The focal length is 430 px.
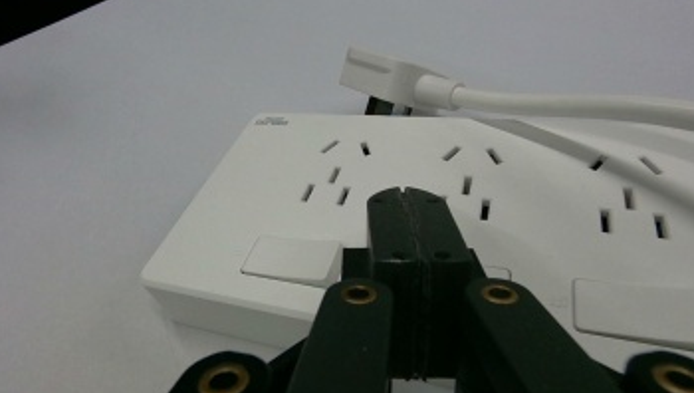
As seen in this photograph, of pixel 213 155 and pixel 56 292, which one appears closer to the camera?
pixel 56 292

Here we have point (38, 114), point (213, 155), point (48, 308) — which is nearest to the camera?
point (48, 308)

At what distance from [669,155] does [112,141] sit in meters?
0.252

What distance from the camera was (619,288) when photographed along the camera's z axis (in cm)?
9.7

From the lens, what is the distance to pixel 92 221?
19.4 cm

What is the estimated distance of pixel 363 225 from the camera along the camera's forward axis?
0.418 feet

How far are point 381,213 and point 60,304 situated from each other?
0.454 feet

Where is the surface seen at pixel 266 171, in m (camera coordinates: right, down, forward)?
(-0.028, -0.009, 0.154)

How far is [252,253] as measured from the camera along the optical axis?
0.129 metres

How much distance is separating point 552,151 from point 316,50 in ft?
0.570

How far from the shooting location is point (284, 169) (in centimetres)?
15.3

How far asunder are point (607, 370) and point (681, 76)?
0.180 meters

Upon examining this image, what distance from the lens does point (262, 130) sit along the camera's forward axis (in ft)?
0.567

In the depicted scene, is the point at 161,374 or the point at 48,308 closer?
the point at 161,374

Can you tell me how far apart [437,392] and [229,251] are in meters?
0.073

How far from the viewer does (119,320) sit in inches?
5.99

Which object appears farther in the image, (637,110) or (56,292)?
(56,292)

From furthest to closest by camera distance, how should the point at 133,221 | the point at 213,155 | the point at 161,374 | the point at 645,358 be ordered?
the point at 213,155, the point at 133,221, the point at 161,374, the point at 645,358

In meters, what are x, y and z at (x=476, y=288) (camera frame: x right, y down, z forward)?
(0.022, 0.016, 0.072)

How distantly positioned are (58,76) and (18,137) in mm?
76

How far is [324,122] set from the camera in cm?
16.7

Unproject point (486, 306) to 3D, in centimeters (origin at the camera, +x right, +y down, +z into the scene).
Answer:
(2.2, 1.7, 6.7)

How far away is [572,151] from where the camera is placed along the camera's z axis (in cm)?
13.0
